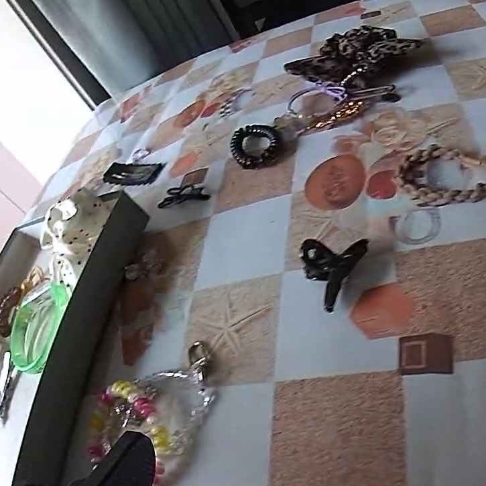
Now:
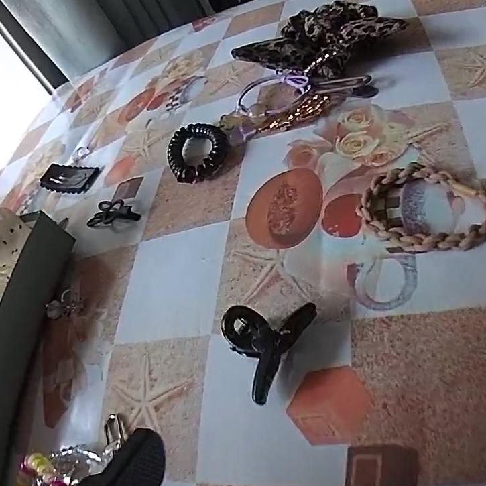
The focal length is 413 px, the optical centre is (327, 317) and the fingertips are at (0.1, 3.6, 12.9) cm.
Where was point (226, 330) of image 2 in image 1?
[301, 257]
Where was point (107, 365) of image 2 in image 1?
[188, 307]
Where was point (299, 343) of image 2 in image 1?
[356, 271]
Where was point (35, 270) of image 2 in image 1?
[115, 240]
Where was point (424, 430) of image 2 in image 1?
[455, 321]
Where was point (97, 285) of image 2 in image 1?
[173, 250]
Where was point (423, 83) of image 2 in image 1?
[437, 89]
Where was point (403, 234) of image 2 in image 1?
[428, 192]
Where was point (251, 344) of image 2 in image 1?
[323, 265]
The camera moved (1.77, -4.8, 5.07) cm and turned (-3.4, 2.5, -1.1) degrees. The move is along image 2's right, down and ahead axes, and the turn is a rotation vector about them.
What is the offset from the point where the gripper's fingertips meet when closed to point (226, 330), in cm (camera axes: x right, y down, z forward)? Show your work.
Match in image 1: (301, 257)
Lens distortion: small
With the camera's turn undone = (301, 257) rotated by (3.4, -2.5, 1.1) degrees = (284, 231)
Disparity in y = 231 - 330 = -99 px
Pixels from centre = 231 - 317 = -86 px
Depth = (focal length · move down - pixels from centre · move ahead) / disparity = (413 · (-4.8) - (-86) · 5.07) / (-99) = (-1982.4 - (-436.02)) / (-99) = -1546.38 / (-99) = 15.6 cm
Right of the camera = (x - centre x) · depth / focal length = (226 - 327) · 15.6 / 413 = -3.8 cm
Down from the camera = (y - centre y) · depth / focal length = (330 - 317) · 15.6 / 413 = 0.5 cm
From the fingertips = (right, down, depth) - fingertips = (-3.8, 0.5, 15.6) - (0.1, 3.6, 12.9) = (-3.9, -3.1, 2.7) cm
Between the fingers? no
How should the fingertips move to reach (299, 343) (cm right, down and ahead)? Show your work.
Match in image 1: (356, 271)
Lens distortion: small
With the camera's turn undone = (356, 271) rotated by (3.4, -2.5, 1.1) degrees = (339, 247)
Disparity in y = 247 - 343 = -96 px
Pixels from centre = 247 - 317 = -70 px
Depth = (focal length · move down - pixels from centre · move ahead) / disparity = (413 · (-4.8) - (-70) · 5.07) / (-96) = (-1982.4 - (-354.9)) / (-96) = -1627.5 / (-96) = 17.0 cm
Right of the camera = (x - centre x) · depth / focal length = (299 - 327) · 17.0 / 413 = -1.2 cm
Down from the camera = (y - centre y) · depth / focal length = (343 - 317) · 17.0 / 413 = 1.1 cm
From the fingertips = (right, down, depth) - fingertips = (-1.2, 1.1, 17.0) - (0.1, 3.6, 12.9) = (-1.3, -2.5, 4.1) cm
Between the fingers? no
